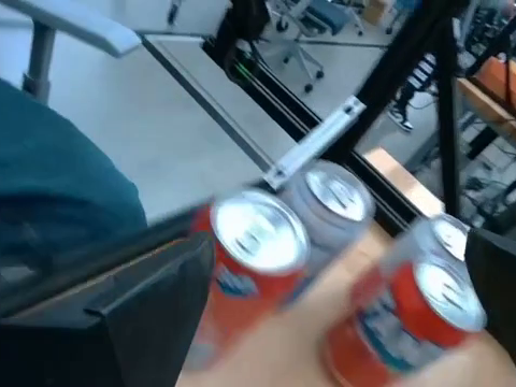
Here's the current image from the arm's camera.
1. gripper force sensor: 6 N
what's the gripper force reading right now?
The gripper force sensor reads 6 N.
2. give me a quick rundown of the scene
Several drink cans stand on a light wood-look surface between dark gripper fingers, and the view is a bit blurred. Behind them are black and silver frame bars, a grey floor and some office chairs. Someone's dark teal clothing shows at the left edge.
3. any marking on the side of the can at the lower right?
a blurry white and blue-green label on red
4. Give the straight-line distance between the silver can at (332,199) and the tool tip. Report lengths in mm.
136 mm
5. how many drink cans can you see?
There are four cans in view.
